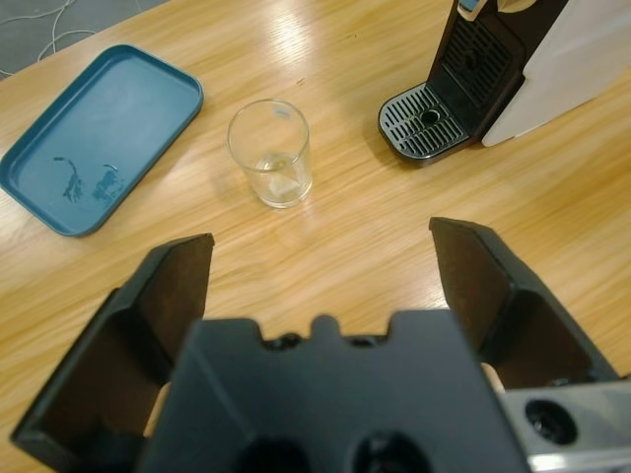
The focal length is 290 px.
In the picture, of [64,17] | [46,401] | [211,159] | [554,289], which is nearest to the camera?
[46,401]

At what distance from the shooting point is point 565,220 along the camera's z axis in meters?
0.306

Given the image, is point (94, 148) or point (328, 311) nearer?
point (328, 311)

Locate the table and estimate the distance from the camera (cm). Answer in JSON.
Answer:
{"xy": [324, 247], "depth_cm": 31.2}

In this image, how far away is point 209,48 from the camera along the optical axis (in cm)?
38.5

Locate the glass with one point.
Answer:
[270,154]

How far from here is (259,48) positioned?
382 mm

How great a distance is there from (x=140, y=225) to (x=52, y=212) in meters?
0.111

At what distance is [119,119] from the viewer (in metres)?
0.361

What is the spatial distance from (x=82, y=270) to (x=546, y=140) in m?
0.538

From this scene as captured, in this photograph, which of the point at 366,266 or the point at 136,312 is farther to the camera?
the point at 366,266

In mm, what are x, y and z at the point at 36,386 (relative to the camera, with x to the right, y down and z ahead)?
(-288, 133, 286)

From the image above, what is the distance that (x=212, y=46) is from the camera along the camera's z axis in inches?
15.20

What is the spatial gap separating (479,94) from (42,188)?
0.490 m

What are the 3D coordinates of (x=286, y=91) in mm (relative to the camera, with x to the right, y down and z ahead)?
(-44, -204, 363)

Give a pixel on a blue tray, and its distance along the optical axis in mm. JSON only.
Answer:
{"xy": [99, 133], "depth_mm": 358}

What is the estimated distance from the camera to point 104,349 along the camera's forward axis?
0.066 metres

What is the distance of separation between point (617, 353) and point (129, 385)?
390 mm

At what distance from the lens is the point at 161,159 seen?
346 mm

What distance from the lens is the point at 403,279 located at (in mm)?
299
